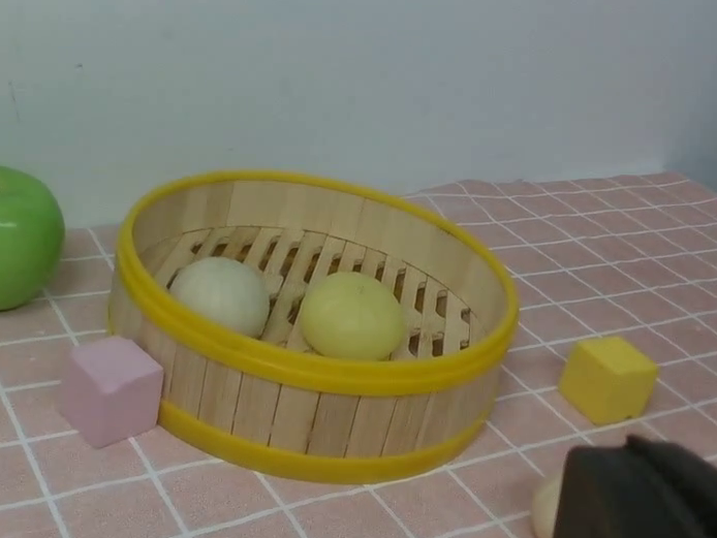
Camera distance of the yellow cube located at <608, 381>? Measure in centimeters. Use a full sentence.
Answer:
The distance from the camera to the yellow cube located at <608, 381> is 51.7 cm.
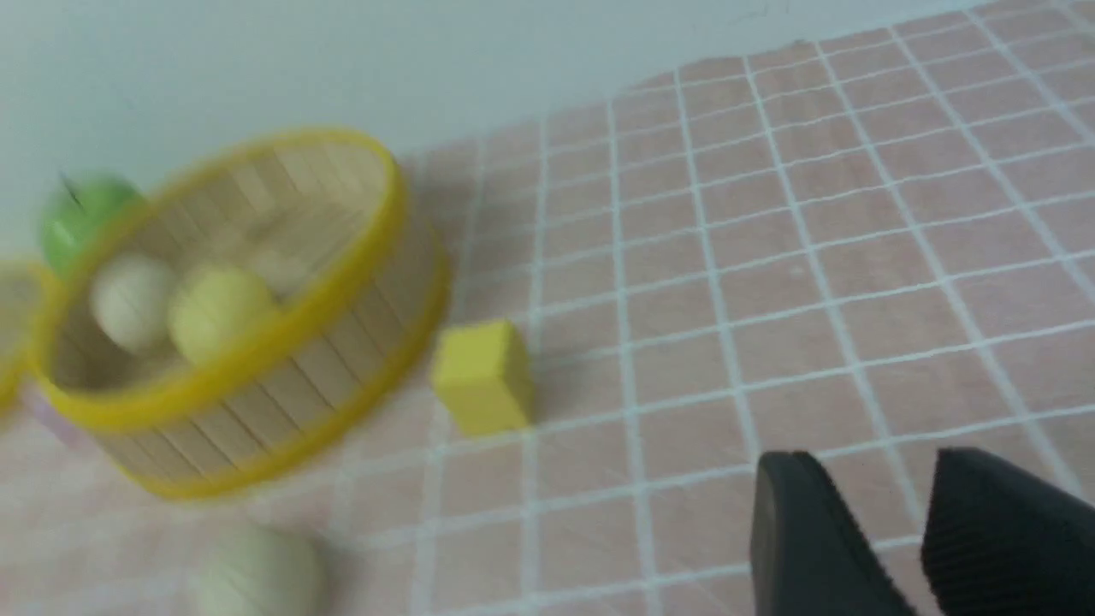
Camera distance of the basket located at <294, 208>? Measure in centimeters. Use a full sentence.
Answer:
The distance from the camera to the basket located at <294, 208> is 47.6 cm.
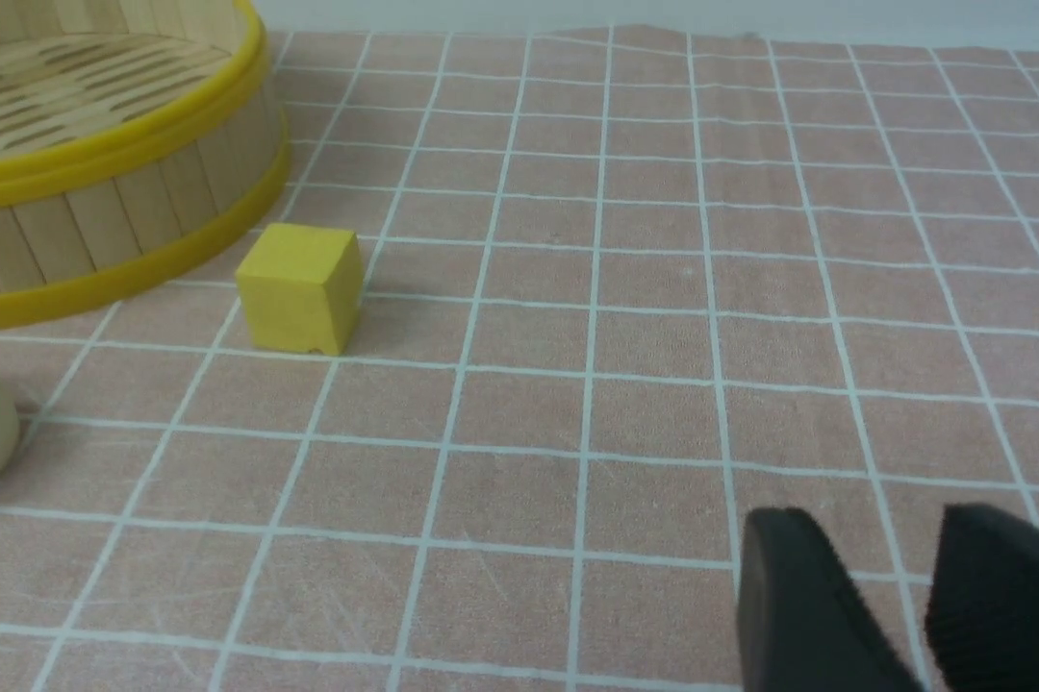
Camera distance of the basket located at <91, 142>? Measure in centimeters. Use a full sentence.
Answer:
The distance from the camera to the basket located at <91, 142> is 32.5 cm.
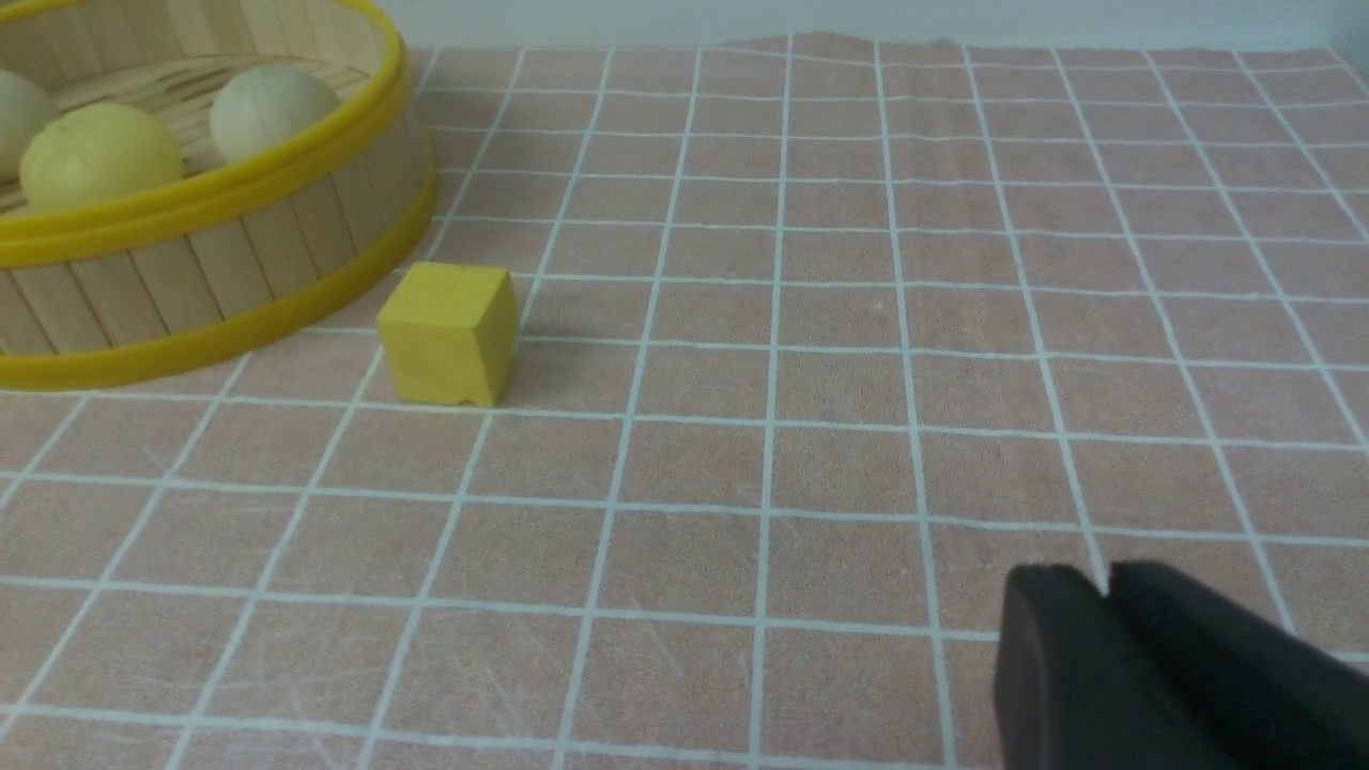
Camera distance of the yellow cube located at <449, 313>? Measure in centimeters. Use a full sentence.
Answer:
The distance from the camera to the yellow cube located at <449, 313> is 31.9 cm.
